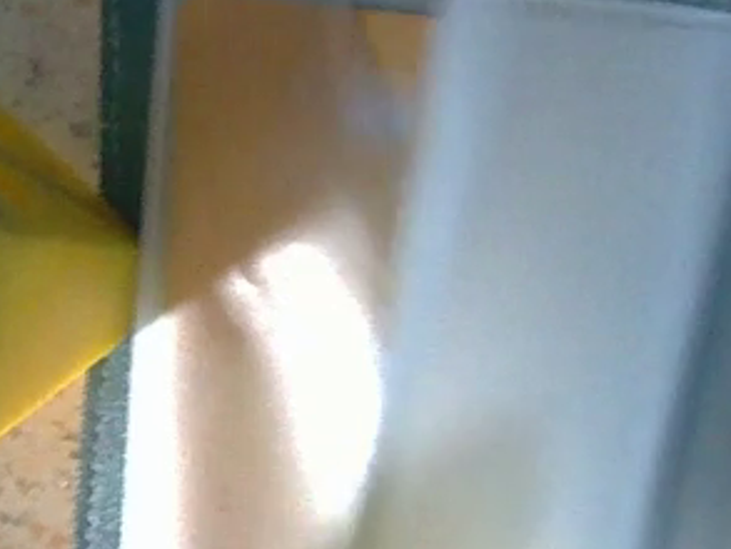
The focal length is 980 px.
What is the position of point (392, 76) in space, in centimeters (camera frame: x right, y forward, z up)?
(0.3, 12.1, 2.5)

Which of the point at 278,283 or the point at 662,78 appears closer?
the point at 662,78

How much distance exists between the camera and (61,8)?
0.445 ft

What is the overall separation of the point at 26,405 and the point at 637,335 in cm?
7.4

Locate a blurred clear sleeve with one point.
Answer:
(577,225)

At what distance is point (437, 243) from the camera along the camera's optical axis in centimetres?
12.4

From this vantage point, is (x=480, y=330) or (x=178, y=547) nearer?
(x=480, y=330)

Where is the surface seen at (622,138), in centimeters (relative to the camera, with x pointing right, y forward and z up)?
(3.0, 11.3, 1.6)

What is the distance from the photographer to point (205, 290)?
13.8 cm

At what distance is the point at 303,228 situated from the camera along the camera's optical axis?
0.130 m

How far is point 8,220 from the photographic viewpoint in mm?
105

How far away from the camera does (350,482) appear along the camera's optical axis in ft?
0.448

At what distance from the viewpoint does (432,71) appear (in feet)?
0.392

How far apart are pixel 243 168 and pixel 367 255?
2.1 centimetres

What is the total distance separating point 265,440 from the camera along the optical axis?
5.51 inches

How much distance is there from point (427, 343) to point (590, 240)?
2.5 cm

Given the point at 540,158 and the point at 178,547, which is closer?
the point at 540,158
